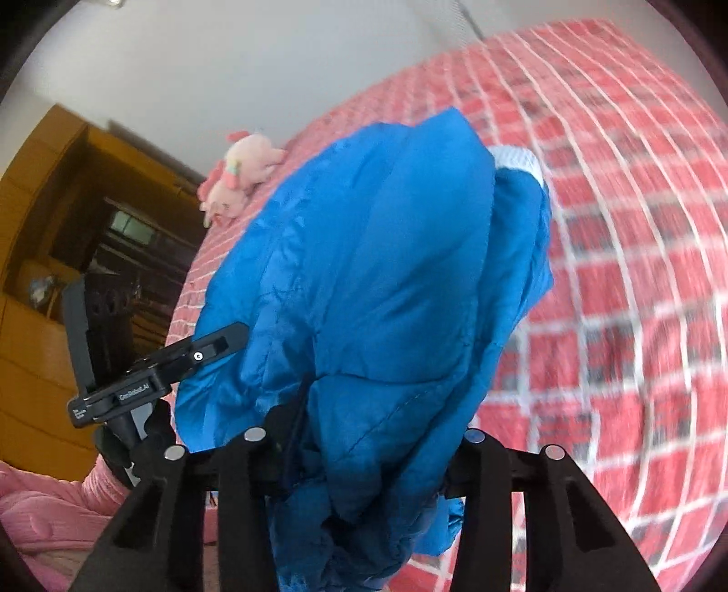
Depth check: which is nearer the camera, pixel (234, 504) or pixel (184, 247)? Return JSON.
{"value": "pixel (234, 504)"}
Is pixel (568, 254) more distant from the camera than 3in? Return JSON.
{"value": true}
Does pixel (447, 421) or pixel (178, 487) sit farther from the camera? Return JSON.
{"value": "pixel (447, 421)"}
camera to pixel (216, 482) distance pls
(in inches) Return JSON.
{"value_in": 2.4}
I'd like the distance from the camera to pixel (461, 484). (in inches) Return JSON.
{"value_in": 2.5}
